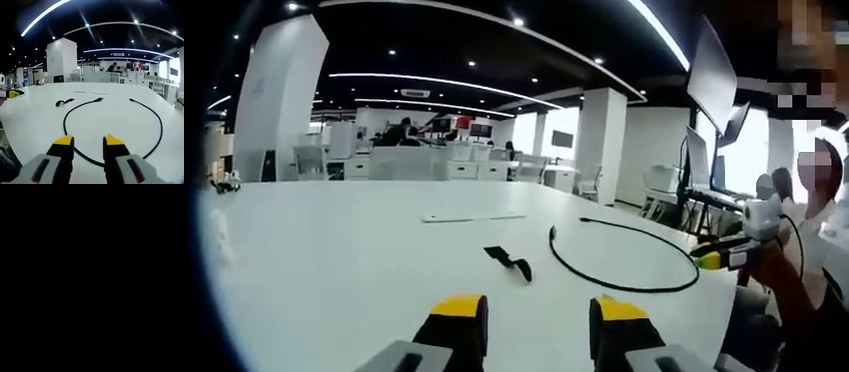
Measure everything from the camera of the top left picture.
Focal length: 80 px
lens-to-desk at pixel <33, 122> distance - 8.7 inches
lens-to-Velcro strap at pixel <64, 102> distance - 15.9 inches
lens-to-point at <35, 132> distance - 6.8 inches
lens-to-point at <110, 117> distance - 10.6 inches
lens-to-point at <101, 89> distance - 28.0 inches
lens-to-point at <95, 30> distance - 104.6 inches
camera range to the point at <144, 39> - 108.1 inches
